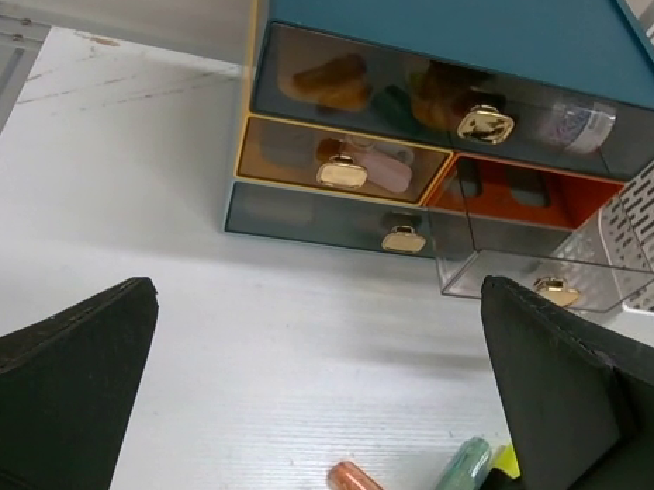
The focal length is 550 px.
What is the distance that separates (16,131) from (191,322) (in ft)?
0.825

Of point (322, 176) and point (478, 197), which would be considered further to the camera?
point (478, 197)

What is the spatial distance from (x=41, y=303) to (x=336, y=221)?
24.8 centimetres

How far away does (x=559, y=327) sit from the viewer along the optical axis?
0.331ft

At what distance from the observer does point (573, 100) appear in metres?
0.386

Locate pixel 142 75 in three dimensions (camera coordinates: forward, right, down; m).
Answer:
(0.592, -0.200, -0.185)

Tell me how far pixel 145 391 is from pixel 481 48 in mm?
346

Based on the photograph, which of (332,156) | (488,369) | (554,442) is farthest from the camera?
(488,369)

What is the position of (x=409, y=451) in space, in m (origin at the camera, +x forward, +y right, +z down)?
(0.443, 0.066, 0.165)

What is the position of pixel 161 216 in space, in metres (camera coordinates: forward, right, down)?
(0.500, -0.150, -0.026)

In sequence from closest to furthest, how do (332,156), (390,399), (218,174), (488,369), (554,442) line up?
(554,442)
(332,156)
(390,399)
(488,369)
(218,174)

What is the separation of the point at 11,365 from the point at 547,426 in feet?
0.313

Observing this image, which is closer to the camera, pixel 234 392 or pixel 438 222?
pixel 234 392

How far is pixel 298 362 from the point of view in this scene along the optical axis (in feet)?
1.503

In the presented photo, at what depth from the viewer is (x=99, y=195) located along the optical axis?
494 mm

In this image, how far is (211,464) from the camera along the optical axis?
397 mm

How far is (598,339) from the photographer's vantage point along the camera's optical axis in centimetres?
9.5

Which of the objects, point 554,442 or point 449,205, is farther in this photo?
point 449,205

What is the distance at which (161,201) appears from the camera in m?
0.508

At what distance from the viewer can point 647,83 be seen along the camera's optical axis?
0.414 meters

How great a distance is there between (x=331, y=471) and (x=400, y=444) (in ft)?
0.208

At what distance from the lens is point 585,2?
0.464m

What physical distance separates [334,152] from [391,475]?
0.253m
